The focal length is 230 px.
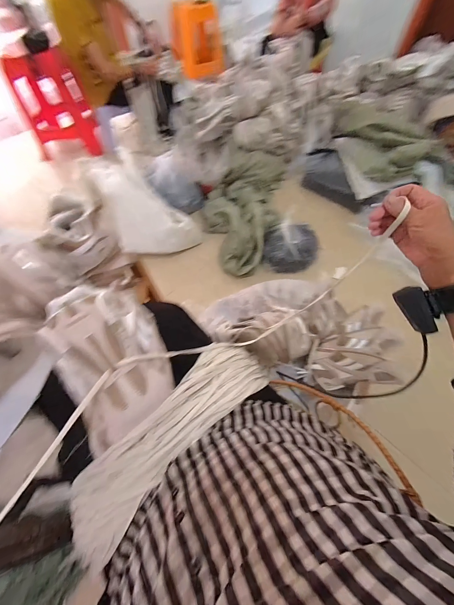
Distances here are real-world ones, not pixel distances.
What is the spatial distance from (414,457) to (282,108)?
1.587 meters

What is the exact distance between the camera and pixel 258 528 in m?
0.210

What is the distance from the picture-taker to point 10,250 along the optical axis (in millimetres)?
377

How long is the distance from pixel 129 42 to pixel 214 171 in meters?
1.467

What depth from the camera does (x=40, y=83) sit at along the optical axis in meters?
1.406

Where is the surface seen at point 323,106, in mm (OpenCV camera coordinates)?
(561, -1140, 1363)

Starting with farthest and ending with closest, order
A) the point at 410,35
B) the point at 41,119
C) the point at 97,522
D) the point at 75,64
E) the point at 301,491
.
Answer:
the point at 410,35, the point at 41,119, the point at 75,64, the point at 97,522, the point at 301,491

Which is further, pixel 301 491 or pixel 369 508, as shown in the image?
pixel 301 491

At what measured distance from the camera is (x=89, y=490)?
33.7 cm

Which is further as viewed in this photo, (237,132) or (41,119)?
(41,119)

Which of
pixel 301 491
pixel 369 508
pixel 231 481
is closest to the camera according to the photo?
pixel 369 508

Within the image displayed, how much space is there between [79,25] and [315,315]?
6.010 feet

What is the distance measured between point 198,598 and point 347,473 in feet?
0.572

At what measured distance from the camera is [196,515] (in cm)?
24.5

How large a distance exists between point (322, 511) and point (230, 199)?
1.351 metres

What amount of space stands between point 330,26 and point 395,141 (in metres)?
1.668

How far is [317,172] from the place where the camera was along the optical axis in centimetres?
141.8

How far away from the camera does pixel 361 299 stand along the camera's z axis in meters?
1.105

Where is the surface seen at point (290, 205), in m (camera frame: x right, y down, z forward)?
(0.383, -0.591, 1.422)

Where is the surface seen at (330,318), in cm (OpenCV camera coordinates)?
(29.0, 4.4, 65.3)

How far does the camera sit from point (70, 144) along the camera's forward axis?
1.627 m

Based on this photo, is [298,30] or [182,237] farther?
[298,30]

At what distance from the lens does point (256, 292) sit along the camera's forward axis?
86.0 cm
